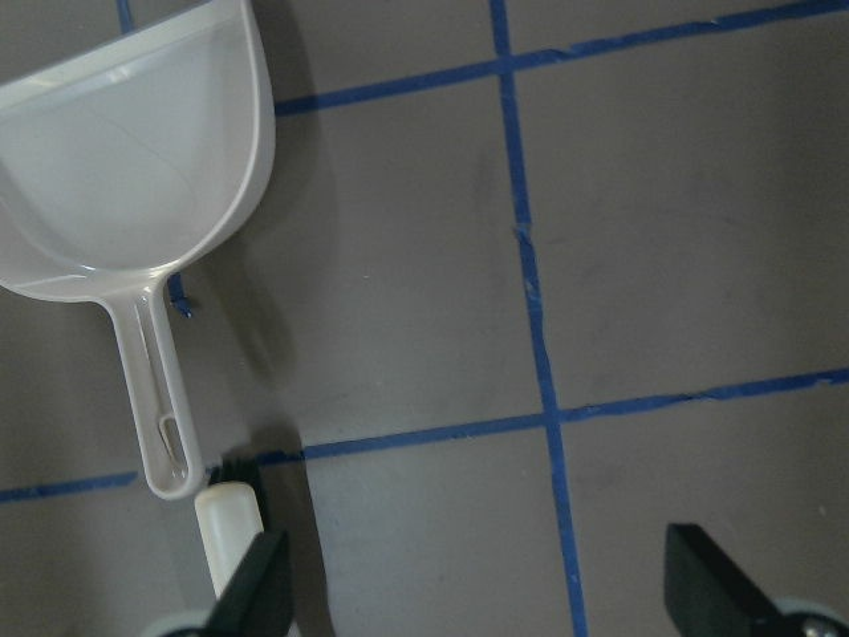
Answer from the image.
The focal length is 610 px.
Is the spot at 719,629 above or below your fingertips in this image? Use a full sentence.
In the image, the spot at 719,629 is below the fingertips.
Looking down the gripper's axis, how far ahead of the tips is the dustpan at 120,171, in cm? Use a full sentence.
Projected onto the approach axis, the distance from the fingertips to the dustpan at 120,171 comes to 29.0 cm.
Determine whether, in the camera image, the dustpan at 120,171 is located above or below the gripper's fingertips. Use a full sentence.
The dustpan at 120,171 appears above the gripper's fingertips in the camera image.
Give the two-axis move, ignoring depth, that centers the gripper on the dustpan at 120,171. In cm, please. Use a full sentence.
Before approaching the dustpan at 120,171, the arm must first move 23.2 cm to the left and 13.7 cm up.
